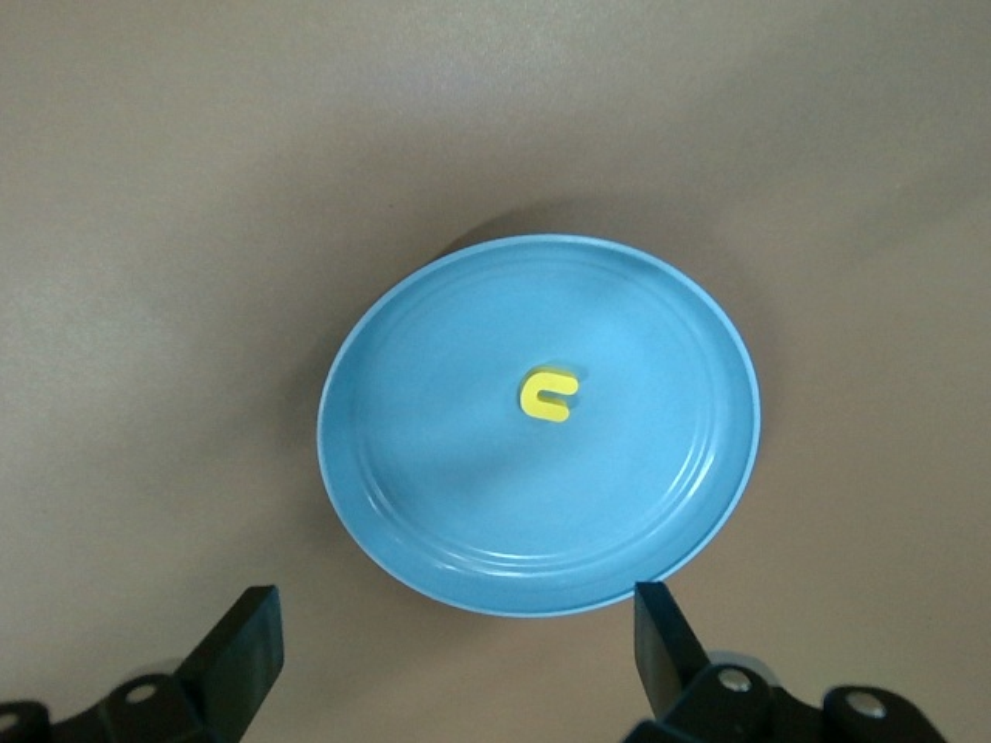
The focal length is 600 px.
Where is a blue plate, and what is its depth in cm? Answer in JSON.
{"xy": [497, 506], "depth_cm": 30.4}
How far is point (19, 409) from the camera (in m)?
0.28
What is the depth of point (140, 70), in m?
0.22
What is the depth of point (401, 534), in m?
0.30
